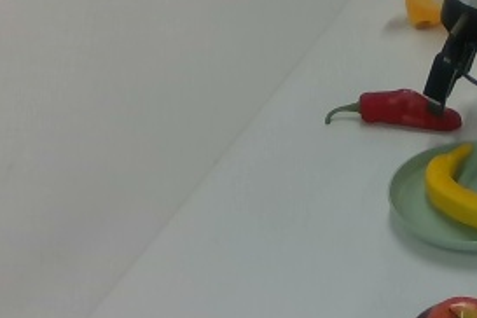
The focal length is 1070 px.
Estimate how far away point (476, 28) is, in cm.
121.1
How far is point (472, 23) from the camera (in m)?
1.205
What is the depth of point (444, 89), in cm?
124.3
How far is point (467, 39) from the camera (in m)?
1.224
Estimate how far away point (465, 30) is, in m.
1.216
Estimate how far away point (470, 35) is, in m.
1.219
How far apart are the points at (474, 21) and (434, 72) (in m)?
0.076
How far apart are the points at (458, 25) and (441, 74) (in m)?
0.060
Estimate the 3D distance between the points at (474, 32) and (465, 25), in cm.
1.4
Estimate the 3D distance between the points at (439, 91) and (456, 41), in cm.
6.3
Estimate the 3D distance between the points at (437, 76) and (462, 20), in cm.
7.1
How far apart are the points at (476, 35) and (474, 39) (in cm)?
0.6
